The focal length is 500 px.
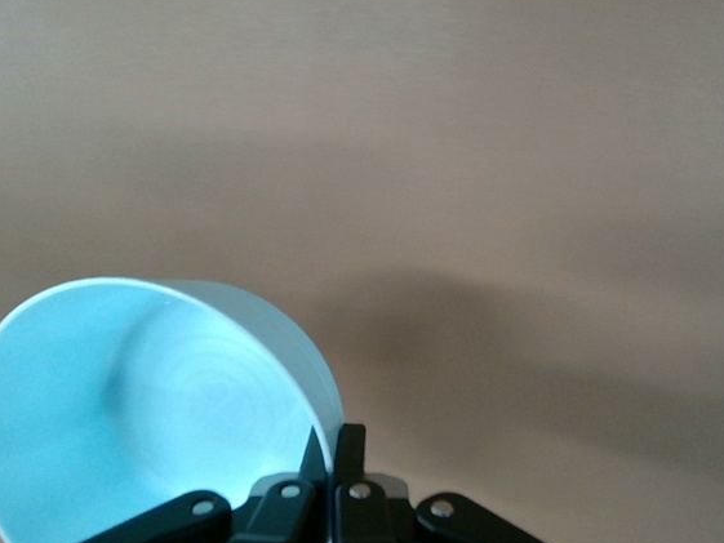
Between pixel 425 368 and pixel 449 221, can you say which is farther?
pixel 425 368

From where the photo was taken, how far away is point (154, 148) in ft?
0.961

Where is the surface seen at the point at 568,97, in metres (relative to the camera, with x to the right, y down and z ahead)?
(0.091, -0.077, 0.216)

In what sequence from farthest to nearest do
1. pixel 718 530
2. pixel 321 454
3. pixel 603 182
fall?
1. pixel 718 530
2. pixel 603 182
3. pixel 321 454

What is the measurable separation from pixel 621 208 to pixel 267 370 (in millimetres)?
169

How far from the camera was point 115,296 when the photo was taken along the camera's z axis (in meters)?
0.166

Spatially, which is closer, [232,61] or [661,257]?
[661,257]

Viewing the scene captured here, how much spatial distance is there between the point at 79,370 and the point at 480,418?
194 millimetres

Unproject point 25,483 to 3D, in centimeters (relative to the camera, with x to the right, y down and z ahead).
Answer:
(-10.7, 6.7, 16.0)

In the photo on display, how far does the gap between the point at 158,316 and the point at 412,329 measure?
5.27 inches

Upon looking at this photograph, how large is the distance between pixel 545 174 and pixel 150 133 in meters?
0.219

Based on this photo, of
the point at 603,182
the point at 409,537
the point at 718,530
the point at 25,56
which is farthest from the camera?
the point at 25,56

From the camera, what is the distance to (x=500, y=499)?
0.279m

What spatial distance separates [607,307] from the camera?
234mm

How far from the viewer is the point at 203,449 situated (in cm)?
19.1

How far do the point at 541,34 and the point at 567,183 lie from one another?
0.066 metres

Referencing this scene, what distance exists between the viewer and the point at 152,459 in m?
0.191

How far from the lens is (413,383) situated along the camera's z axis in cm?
27.7

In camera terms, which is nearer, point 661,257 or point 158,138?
point 661,257

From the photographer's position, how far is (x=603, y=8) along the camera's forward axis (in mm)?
203

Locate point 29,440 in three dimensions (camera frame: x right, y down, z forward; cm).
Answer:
(-10.8, 5.5, 16.3)

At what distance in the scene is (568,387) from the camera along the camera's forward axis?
25.0 centimetres

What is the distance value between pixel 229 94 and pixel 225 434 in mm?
176
